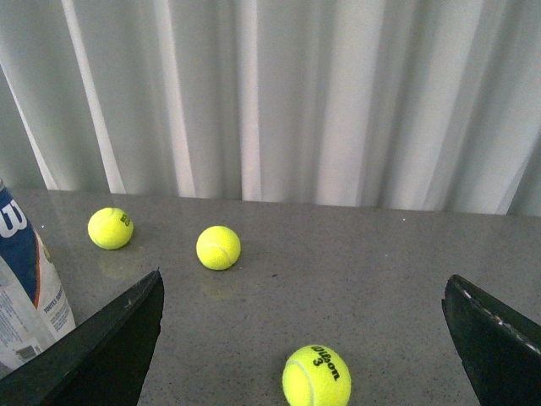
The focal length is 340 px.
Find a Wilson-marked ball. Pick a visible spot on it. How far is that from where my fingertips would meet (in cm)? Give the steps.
Where the fingertips would meet: pixel (297, 282), depth ≈ 10.0 cm
Wilson-marked ball: pixel (316, 375), depth ≈ 31.0 cm
Forward = object depth − fingertip depth = 31.0 − 10.0 = 21.0 cm
Right of the fingertips ≈ 3.4 cm
Down from the fingertips ≈ 13.3 cm
Straight-line distance = √(forward² + right² + down²) = √(21.0² + 3.4² + 13.3²) = 25.1 cm
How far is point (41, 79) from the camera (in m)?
0.615
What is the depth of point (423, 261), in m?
0.554
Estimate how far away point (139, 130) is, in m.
0.683
